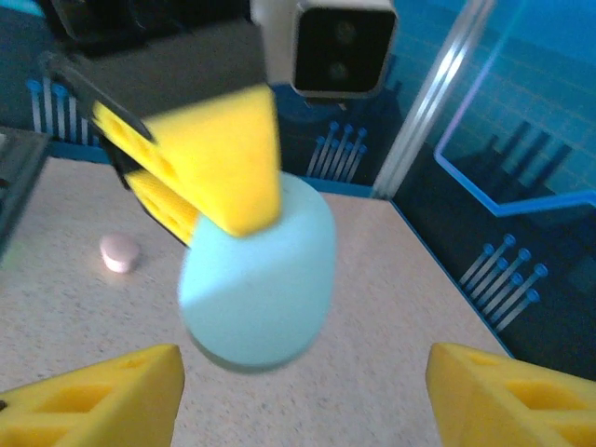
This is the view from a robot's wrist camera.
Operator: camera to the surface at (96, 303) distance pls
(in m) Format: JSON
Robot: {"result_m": 0.420}
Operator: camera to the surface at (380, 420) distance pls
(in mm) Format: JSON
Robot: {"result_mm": 417}
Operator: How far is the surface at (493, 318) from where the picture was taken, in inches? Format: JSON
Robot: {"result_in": 25.5}
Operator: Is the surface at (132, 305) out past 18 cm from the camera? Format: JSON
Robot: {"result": true}
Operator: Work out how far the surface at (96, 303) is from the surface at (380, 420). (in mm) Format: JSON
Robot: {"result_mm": 355}
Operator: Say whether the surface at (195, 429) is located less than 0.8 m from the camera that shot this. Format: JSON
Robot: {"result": true}
